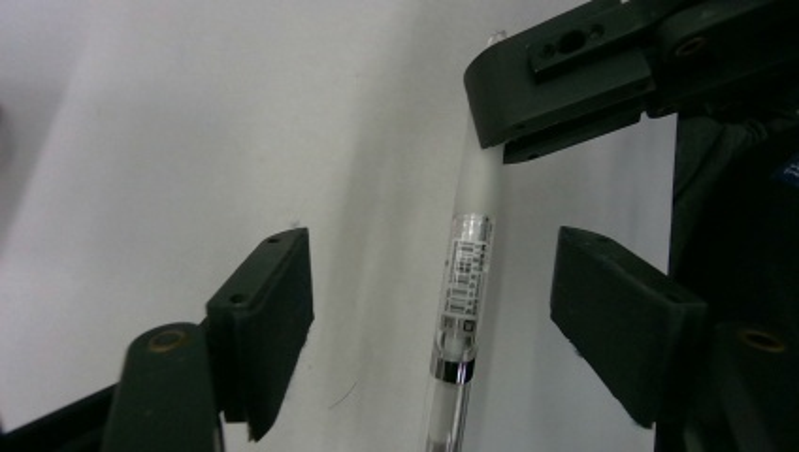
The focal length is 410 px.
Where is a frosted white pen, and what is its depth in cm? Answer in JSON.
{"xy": [470, 234], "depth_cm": 10.2}
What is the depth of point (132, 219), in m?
0.173
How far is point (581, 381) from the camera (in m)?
0.165
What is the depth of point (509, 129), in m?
0.093
